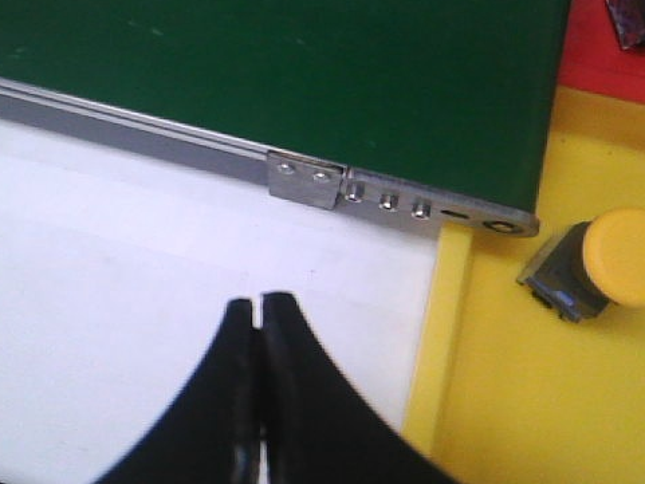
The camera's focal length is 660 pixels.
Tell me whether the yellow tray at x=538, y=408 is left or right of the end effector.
right

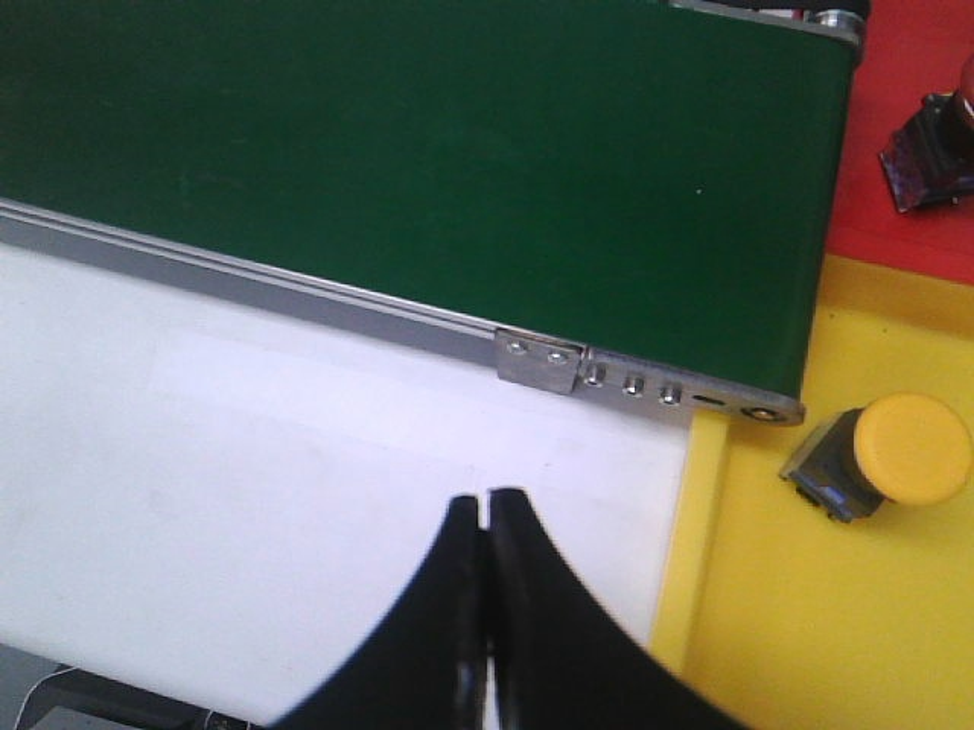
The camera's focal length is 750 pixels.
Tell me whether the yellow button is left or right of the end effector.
right

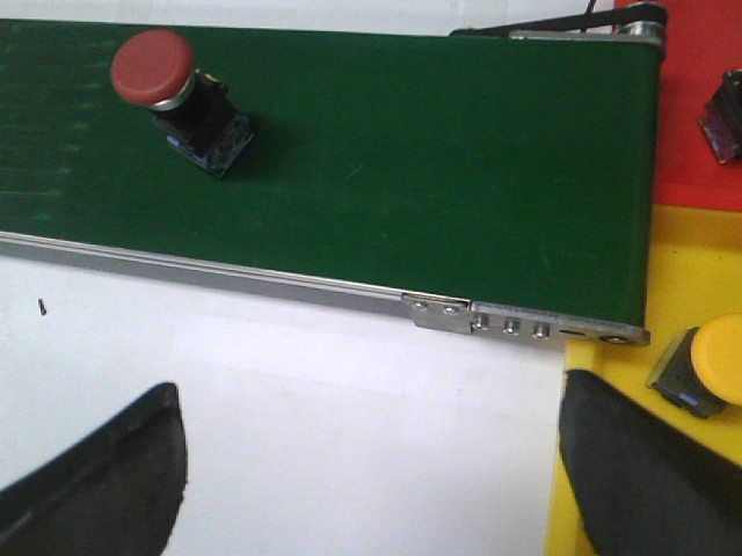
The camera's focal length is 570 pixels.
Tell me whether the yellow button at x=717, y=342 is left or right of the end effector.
right

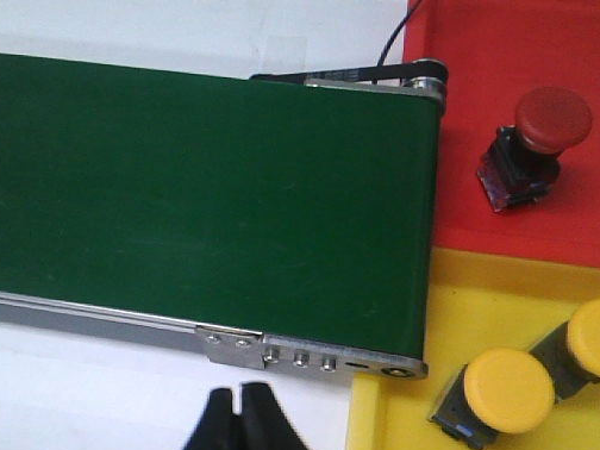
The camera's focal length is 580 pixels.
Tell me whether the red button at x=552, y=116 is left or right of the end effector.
right

